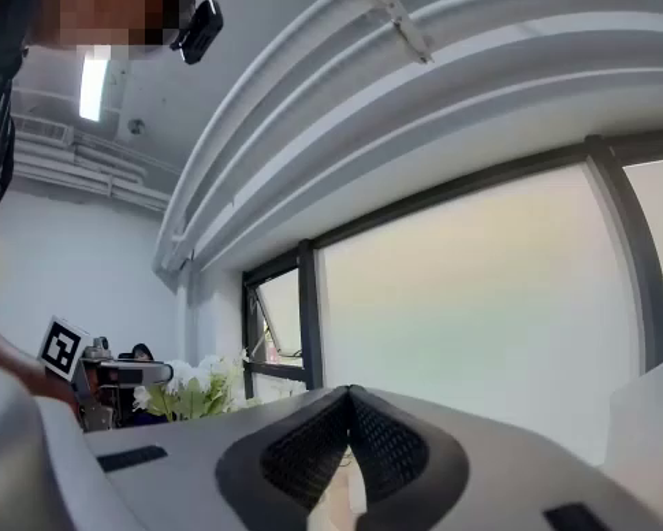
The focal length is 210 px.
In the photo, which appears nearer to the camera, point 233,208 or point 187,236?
point 233,208

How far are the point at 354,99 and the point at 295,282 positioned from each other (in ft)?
3.833

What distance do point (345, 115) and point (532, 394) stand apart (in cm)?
129.8

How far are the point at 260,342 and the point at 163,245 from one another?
118.4cm

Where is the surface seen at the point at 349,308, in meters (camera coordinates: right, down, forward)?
(0.098, 0.242, 1.138)

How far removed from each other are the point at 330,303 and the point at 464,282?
2.494 feet

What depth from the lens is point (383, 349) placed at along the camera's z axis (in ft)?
3.127

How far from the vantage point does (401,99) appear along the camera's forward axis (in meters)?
0.638

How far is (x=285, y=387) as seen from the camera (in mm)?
1338

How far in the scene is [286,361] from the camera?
1.640 m

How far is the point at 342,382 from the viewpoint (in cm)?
108.3

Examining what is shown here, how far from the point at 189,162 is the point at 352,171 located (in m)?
0.762

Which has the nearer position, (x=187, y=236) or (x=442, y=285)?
(x=442, y=285)

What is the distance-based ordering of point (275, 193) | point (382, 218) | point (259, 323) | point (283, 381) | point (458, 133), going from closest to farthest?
point (458, 133), point (382, 218), point (275, 193), point (283, 381), point (259, 323)

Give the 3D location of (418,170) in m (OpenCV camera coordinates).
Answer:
(0.339, -0.385, 0.746)

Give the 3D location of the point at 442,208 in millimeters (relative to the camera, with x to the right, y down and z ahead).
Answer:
(506, -272, 865)

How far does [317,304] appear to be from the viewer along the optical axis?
4.179 feet

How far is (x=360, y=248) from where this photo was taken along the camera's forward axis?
45.26 inches

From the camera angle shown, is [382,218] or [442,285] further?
[382,218]

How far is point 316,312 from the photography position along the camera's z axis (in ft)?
4.106

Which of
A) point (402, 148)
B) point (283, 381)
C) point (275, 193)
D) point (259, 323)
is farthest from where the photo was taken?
point (259, 323)

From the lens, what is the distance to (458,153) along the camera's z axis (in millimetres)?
643

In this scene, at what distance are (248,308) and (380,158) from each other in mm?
1579
